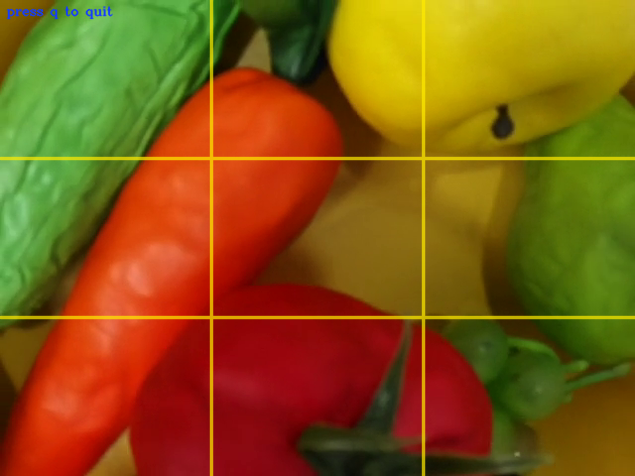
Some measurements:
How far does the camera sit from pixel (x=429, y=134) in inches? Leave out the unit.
4.4
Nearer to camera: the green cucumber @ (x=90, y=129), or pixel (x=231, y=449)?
pixel (x=231, y=449)
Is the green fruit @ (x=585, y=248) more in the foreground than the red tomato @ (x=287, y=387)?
no
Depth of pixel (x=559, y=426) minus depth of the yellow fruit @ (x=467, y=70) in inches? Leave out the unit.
2.2
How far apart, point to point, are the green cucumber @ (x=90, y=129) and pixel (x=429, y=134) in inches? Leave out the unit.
3.0
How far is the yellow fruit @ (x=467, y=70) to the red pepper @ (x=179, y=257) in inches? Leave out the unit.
2.8
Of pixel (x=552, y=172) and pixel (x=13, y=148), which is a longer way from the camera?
pixel (x=552, y=172)
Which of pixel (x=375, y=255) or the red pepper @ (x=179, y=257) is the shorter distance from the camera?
red pepper @ (x=179, y=257)
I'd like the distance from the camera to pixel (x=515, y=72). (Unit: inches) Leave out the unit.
3.5
